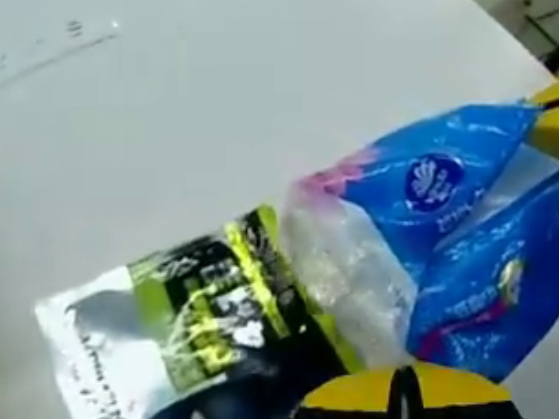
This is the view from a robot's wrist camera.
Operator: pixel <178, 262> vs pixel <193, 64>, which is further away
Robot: pixel <193, 64>
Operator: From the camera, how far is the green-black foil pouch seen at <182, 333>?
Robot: 194 millimetres
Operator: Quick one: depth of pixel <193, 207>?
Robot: 233 millimetres
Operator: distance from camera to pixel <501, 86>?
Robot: 341 millimetres
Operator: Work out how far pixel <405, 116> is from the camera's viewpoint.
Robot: 294 millimetres
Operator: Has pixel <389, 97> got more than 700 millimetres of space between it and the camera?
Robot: no
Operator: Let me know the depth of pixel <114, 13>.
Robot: 310 millimetres
